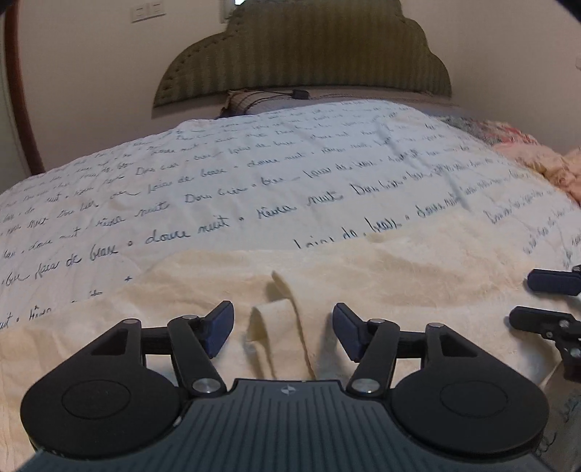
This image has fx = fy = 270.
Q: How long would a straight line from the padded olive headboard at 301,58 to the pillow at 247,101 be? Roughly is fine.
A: 492 mm
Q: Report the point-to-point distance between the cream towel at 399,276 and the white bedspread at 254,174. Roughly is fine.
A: 247 mm
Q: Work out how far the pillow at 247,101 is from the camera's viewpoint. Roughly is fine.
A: 1014 mm
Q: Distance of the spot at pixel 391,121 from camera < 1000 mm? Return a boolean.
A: true
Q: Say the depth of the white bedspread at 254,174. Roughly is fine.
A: 366 mm
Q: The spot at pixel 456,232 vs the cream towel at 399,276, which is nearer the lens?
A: the cream towel at 399,276
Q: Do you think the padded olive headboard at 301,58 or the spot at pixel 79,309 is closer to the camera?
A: the spot at pixel 79,309
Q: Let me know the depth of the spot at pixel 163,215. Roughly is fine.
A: 296 mm
